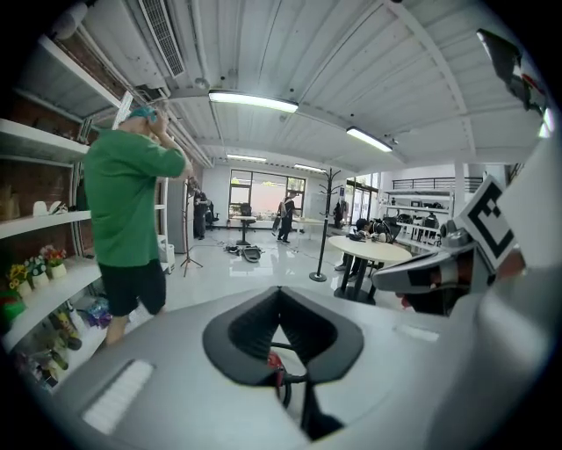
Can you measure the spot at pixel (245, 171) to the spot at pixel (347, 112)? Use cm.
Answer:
The direct distance between the spot at pixel (245, 171) and the spot at pixel (347, 112) works out to 404 cm.
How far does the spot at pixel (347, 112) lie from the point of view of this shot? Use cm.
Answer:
From the viewpoint of this photo, the spot at pixel (347, 112) is 175 cm away.
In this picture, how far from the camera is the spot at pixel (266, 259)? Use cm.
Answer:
The spot at pixel (266, 259) has a depth from the camera of 260 cm.
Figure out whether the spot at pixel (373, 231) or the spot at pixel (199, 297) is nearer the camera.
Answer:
Measured from the camera, the closer of the spot at pixel (199, 297) and the spot at pixel (373, 231) is the spot at pixel (199, 297).
